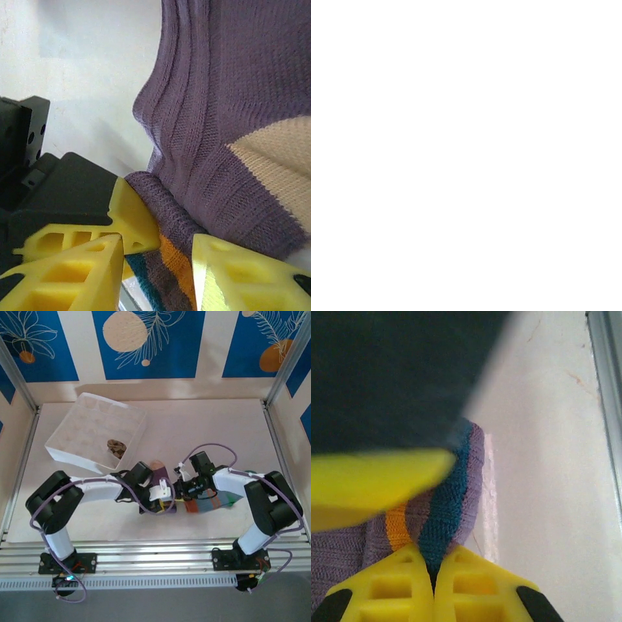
Is the rail located at (611, 408) leftward or rightward of the gripper?
right

Find the depth of the rail located at (611, 408).
about 158 mm

